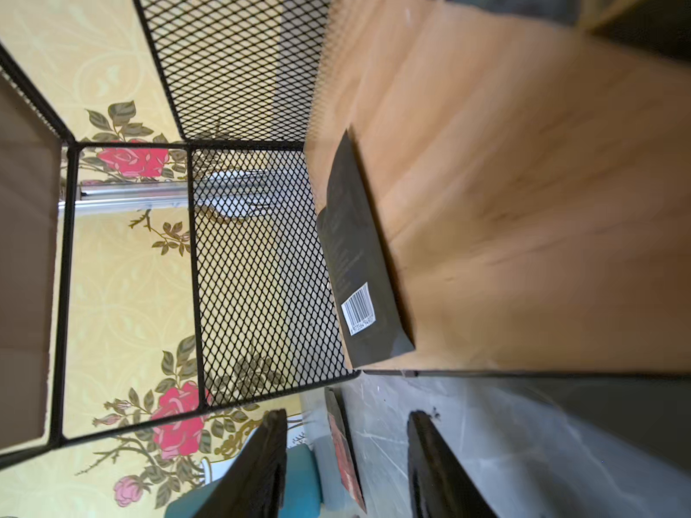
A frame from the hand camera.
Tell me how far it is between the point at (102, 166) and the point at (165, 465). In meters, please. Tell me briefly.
The 3D distance between the point at (102, 166) and the point at (165, 465) comes to 0.539 meters.
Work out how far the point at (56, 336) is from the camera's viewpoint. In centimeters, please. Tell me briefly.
The point at (56, 336) lies at roughly 14.9 centimeters from the camera.
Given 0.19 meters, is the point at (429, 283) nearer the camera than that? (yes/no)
yes
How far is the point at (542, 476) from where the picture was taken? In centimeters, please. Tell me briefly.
Measured from the camera, the point at (542, 476) is 7.3 centimeters away.
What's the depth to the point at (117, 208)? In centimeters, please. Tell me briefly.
In camera coordinates, the point at (117, 208) has a depth of 60.1 centimeters.
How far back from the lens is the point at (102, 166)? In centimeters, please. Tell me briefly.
The camera sees the point at (102, 166) at a depth of 53.0 centimeters.
